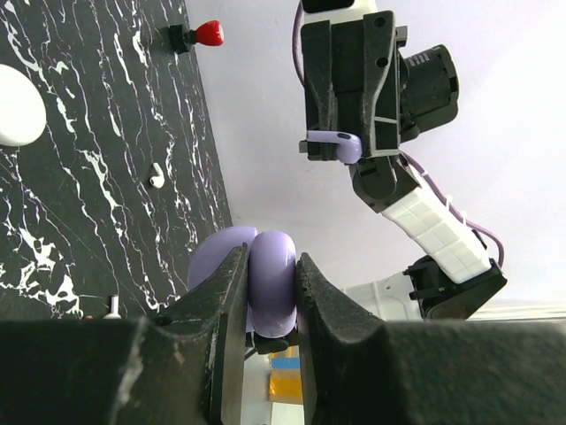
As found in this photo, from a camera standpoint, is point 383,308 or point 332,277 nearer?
point 383,308

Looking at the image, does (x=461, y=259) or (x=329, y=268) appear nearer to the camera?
(x=461, y=259)

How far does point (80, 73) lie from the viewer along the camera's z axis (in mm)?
306

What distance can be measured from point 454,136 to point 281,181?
0.368m

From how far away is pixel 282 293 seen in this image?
13.7 centimetres

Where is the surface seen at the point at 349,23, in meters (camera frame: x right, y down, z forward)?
(0.054, -0.142, 0.256)

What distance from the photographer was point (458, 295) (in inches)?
18.35

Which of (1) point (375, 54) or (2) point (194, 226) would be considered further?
(2) point (194, 226)

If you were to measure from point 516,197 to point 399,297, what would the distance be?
44.4 cm

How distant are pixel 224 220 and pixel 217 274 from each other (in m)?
0.612

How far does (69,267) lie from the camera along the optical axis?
0.887ft

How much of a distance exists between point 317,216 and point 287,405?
2.431ft

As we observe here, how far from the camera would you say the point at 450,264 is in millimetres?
453

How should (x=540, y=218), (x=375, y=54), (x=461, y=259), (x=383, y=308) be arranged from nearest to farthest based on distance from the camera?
(x=375, y=54) < (x=461, y=259) < (x=383, y=308) < (x=540, y=218)

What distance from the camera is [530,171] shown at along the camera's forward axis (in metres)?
0.720

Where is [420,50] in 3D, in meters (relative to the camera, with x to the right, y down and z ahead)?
(0.266, -0.303, 0.635)

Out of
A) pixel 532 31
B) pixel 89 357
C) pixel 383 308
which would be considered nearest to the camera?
pixel 89 357

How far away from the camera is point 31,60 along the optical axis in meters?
0.253

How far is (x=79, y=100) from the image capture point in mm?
302

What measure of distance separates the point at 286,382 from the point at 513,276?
660 mm

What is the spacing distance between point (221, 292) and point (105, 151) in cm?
29.3

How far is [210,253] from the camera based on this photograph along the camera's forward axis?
0.499 ft

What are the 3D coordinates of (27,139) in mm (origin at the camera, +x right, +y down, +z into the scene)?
(-162, -49, 222)
